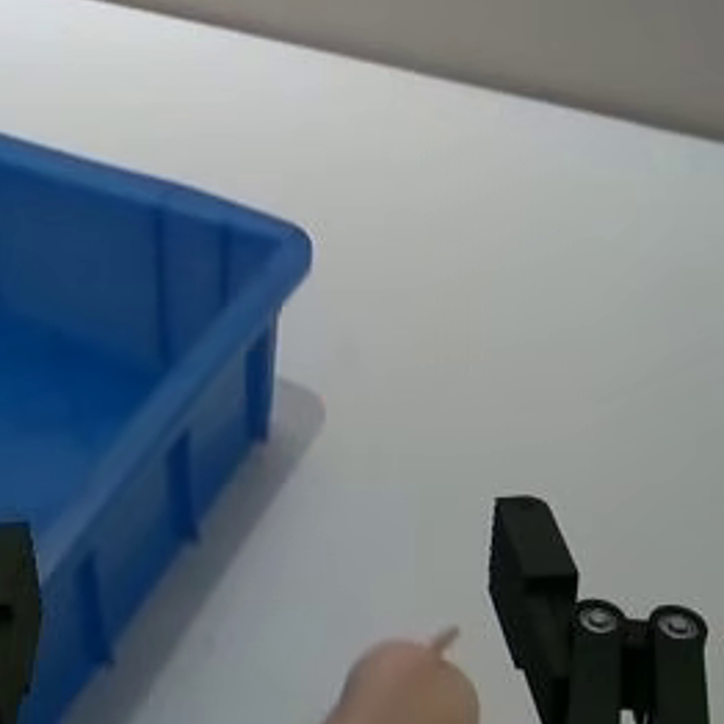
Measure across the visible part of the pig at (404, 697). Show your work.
Physical size: about 3.0 cm
Edge pixels: (341, 692), (478, 704)
Size in pixels = sqrt((478 - 341)^2 + (704 - 692)^2) = 138 px
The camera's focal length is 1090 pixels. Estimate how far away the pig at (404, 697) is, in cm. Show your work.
Distance from the camera = focal length * physical size / size in pixels = 1090 * 3.0 / 138 = 23.7 cm
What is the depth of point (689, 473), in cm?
34.7
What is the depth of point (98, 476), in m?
0.250
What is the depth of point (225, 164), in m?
0.494
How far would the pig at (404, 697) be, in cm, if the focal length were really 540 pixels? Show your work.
Distance from the camera = focal length * physical size / size in pixels = 540 * 3.0 / 138 = 11.7 cm
